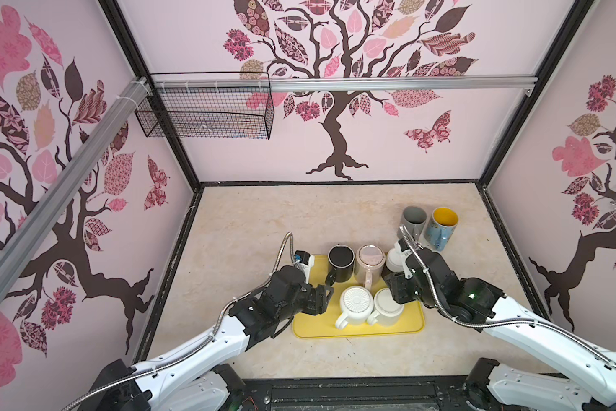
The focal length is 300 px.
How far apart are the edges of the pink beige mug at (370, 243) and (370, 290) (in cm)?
13.2
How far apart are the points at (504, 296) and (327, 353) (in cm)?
49.0
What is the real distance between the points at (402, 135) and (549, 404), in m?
0.876
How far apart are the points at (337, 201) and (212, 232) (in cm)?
47.2
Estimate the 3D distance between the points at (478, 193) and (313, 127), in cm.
69.8
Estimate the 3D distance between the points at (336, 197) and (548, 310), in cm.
78.6
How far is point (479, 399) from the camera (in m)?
0.656
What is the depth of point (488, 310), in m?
0.514
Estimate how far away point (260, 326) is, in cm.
56.5
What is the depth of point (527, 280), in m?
1.018
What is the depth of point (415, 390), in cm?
76.9
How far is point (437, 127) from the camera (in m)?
1.114
